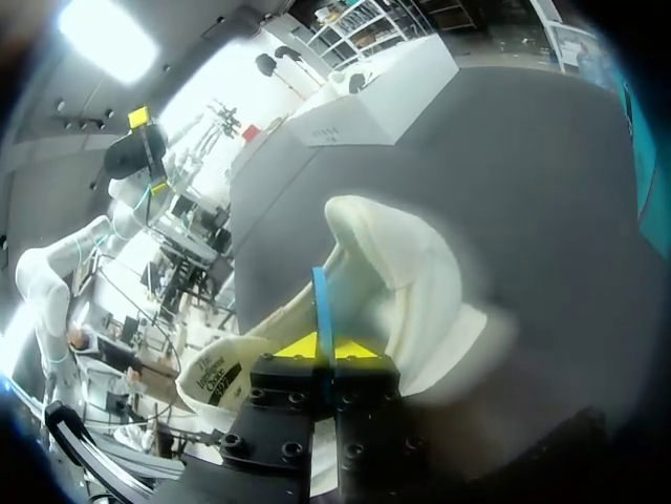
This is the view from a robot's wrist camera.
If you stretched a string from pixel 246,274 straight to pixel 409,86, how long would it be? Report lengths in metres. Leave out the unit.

0.461

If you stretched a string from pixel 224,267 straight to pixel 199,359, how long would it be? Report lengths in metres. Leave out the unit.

1.899

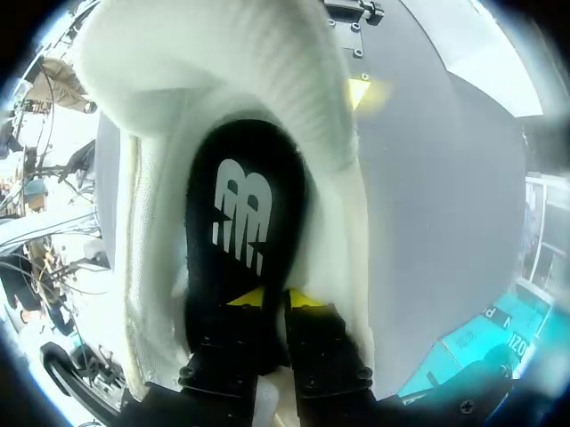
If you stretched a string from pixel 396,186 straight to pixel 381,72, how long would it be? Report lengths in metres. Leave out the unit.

0.095

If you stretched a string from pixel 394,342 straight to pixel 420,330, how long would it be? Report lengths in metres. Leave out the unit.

0.039

